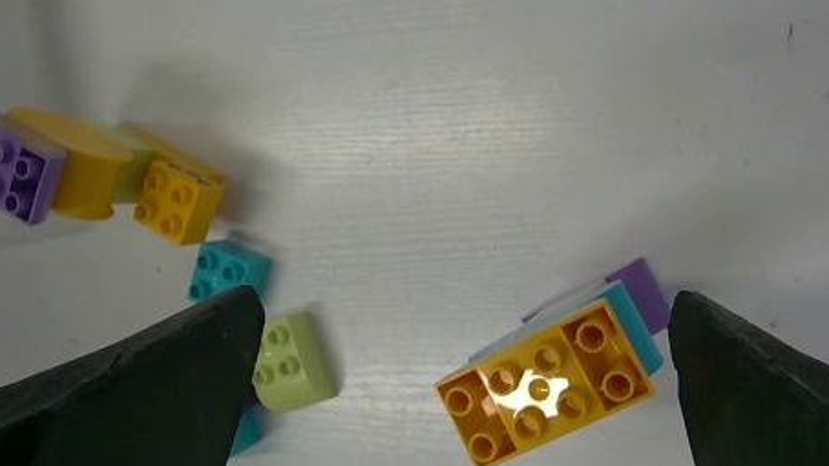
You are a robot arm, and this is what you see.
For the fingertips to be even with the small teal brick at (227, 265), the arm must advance 12.9 cm.
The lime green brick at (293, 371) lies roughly 23.0 cm from the fingertips.
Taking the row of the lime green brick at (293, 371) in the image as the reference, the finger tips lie above it.
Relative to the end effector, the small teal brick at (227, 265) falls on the left.
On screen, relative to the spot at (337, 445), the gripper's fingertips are higher.
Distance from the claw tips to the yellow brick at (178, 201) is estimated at 24.7 cm.
